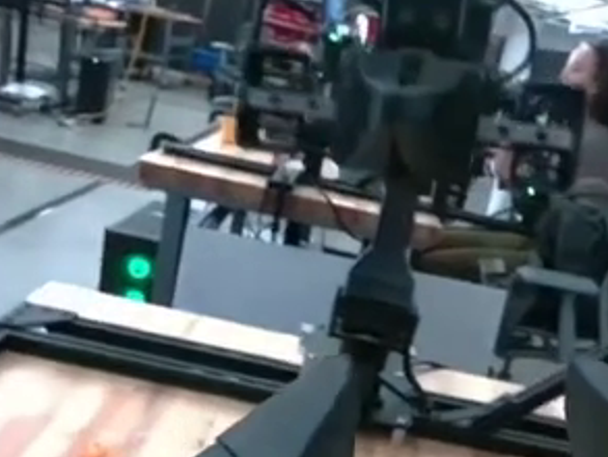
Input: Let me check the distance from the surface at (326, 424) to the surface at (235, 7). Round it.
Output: 577 cm
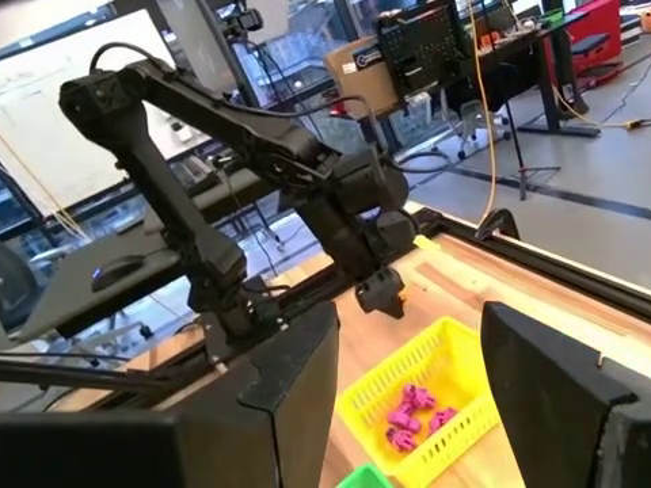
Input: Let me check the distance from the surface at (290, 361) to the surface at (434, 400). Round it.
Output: 40 cm
